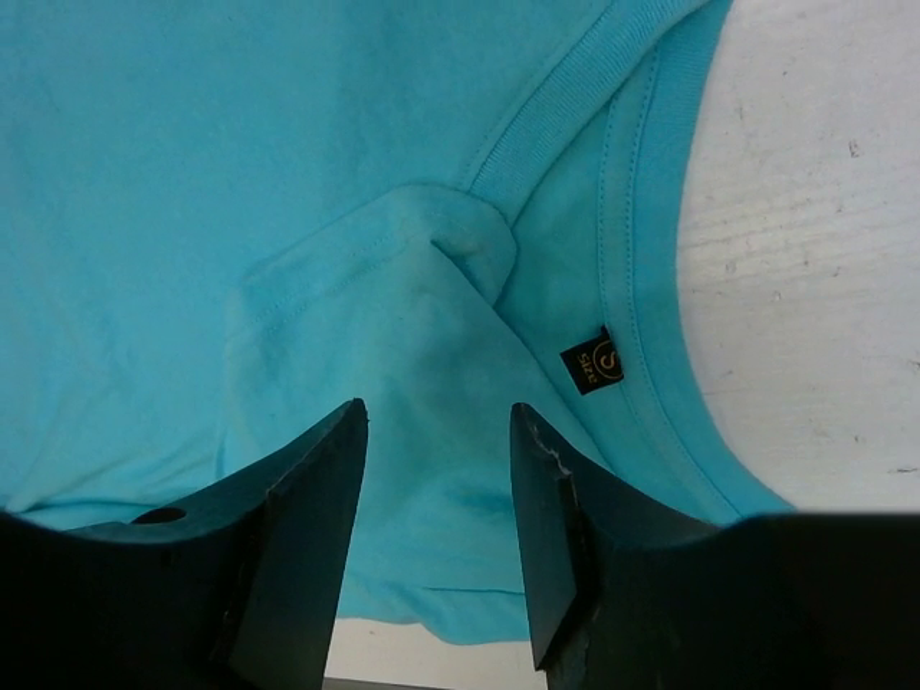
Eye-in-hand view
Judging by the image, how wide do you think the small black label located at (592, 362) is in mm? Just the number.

15

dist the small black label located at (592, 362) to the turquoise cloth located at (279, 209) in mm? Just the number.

118

